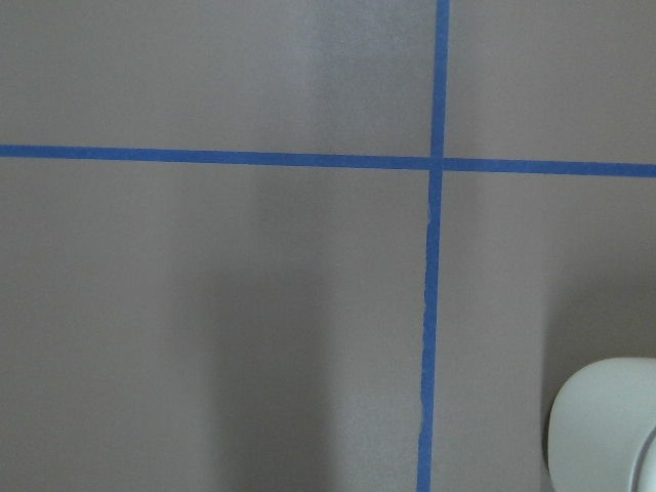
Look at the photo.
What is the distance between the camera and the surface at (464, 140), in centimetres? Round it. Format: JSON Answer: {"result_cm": 37}
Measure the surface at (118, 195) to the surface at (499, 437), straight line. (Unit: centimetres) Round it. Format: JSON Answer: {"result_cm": 35}
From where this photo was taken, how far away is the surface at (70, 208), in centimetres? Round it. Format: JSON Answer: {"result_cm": 39}
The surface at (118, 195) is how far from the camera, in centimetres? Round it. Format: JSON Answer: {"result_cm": 38}
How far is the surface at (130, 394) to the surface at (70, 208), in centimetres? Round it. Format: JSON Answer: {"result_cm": 16}
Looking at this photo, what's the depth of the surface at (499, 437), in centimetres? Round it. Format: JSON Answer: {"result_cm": 36}
